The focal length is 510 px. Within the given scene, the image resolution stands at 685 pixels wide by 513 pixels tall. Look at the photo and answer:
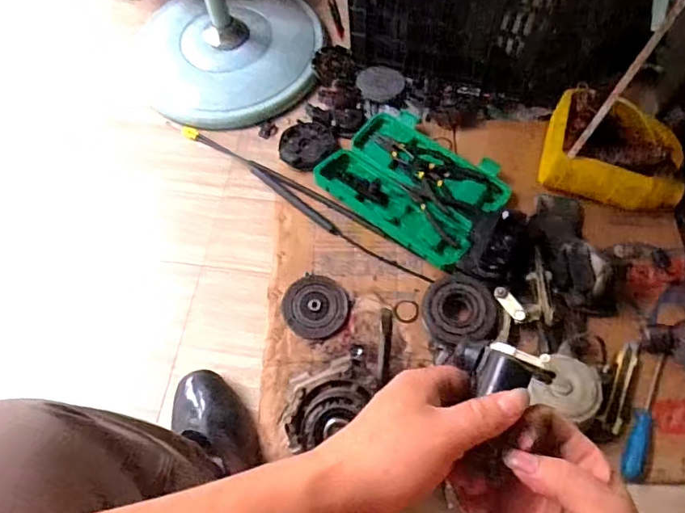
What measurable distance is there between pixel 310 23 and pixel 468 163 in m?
0.501

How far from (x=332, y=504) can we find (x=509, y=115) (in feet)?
2.965

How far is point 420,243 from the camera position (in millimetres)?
856

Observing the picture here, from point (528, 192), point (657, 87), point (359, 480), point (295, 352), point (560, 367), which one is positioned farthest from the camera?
point (657, 87)

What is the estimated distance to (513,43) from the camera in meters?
0.932

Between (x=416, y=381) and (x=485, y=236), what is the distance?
52.7 cm

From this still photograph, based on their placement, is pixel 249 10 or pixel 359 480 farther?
pixel 249 10

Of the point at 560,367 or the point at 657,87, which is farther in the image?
the point at 657,87

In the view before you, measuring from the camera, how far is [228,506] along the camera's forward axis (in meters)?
0.261

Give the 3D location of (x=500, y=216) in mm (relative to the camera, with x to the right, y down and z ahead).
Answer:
(248, -62, 800)

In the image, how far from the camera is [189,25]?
45.32 inches

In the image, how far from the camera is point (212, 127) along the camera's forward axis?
1047 mm

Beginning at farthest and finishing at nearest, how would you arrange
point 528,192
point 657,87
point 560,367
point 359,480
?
point 657,87, point 528,192, point 560,367, point 359,480

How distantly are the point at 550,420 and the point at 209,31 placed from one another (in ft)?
3.519

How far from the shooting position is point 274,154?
3.212 ft

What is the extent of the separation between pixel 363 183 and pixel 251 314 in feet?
0.991

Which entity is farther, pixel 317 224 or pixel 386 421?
pixel 317 224

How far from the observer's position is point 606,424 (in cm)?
72.2

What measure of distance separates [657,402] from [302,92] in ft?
2.725

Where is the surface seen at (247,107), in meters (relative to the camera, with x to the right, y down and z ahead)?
(-0.194, -0.306, 1.049)

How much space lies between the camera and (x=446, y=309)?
0.791m

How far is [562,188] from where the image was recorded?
0.874 meters

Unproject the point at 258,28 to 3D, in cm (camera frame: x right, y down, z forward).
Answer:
(-18.1, -49.1, 110.4)
